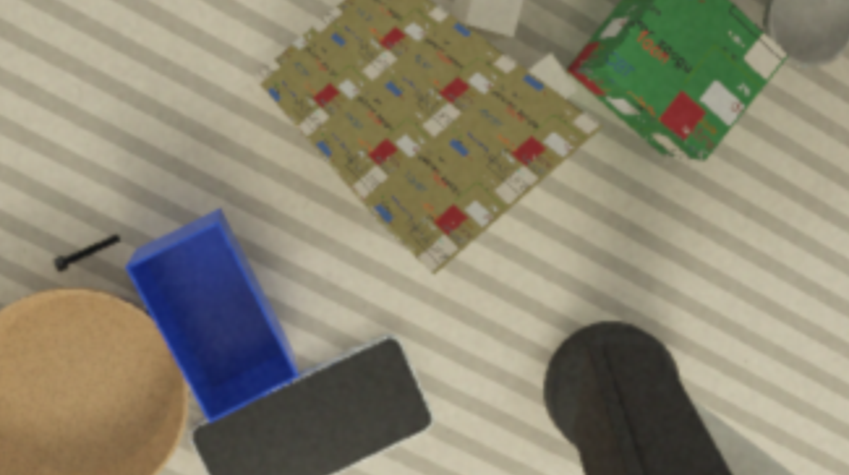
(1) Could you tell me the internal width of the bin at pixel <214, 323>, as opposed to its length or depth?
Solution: Roughly 54 millimeters.
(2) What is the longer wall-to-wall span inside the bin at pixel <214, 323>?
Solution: Roughly 98 millimeters.
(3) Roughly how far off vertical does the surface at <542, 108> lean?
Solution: Roughly 37°.
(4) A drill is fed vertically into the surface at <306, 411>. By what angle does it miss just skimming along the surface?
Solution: Roughly 90°.
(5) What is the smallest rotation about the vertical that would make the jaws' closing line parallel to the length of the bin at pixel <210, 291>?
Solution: Roughly 62°.
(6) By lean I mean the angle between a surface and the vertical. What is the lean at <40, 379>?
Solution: Roughly 90°.
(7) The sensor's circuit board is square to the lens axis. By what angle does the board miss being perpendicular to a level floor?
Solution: Roughly 75°.
